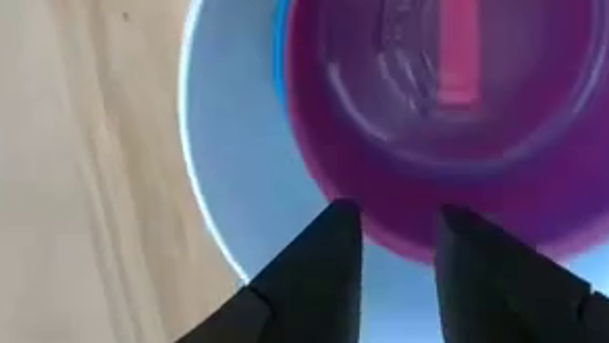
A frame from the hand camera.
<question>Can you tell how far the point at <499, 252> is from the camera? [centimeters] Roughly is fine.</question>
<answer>8</answer>
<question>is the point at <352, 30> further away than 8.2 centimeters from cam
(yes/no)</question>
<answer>Yes</answer>
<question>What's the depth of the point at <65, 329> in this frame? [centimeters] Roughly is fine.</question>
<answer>24</answer>
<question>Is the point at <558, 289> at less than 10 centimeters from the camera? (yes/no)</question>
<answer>Yes</answer>
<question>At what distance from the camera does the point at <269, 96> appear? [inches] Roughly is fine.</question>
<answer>7</answer>
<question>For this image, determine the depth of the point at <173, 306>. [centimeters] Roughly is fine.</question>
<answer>24</answer>
